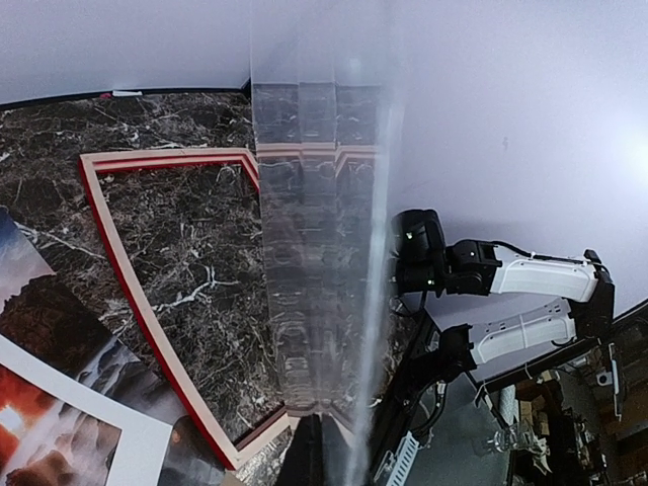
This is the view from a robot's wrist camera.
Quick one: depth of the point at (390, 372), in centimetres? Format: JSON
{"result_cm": 61.6}

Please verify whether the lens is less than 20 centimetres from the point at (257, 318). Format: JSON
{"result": false}

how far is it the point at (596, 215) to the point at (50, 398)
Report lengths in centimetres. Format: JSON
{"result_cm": 93.3}

